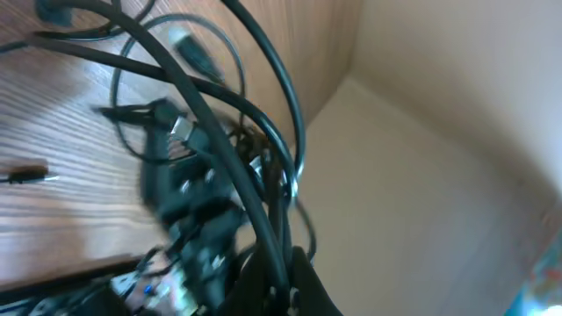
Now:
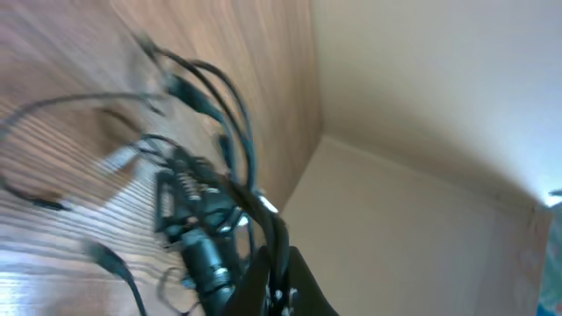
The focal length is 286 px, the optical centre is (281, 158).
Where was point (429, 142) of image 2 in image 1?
[469, 112]
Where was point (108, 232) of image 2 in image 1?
[77, 185]
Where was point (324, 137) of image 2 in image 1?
[348, 79]
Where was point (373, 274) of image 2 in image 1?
[367, 233]
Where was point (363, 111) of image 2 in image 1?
[404, 60]
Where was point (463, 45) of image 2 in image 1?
out of view
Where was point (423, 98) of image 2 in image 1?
[484, 62]
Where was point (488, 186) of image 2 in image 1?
[515, 171]
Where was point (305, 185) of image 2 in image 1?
[316, 130]
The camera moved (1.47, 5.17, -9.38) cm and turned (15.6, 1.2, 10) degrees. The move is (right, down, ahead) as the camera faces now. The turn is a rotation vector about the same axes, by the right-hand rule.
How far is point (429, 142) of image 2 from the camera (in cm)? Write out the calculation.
Match in image 1: (469, 112)
Lens distortion: small
With the camera's turn undone = (469, 112) rotated by (-15.6, -1.2, -10) degrees = (453, 160)
Disparity in x = 453 − 429 = 24 px
Pixels from centre = 453 − 281 = 172 px
Depth = (focal length × move right − pixels from centre × move ahead) / disparity = (286 × 1.47 − 172 × (-9.38)) / 24 = (420.42 − (-1613.36)) / 24 = 2033.78 / 24 = 84.7 cm
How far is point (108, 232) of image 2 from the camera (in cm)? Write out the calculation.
Match in image 1: (77, 185)
Lens distortion: small
With the camera's turn undone = (77, 185) rotated by (-15.6, -1.2, -10) degrees = (66, 309)
Disparity in y = 309 − 232 = 77 px
Pixels from centre = 309 − 158 = 151 px
Depth = (focal length × move down − pixels from centre × move ahead) / disparity = (286 × 5.17 − 151 × (-9.38)) / 77 = (1478.62 − (-1416.38)) / 77 = 2895 / 77 = 37.6 cm
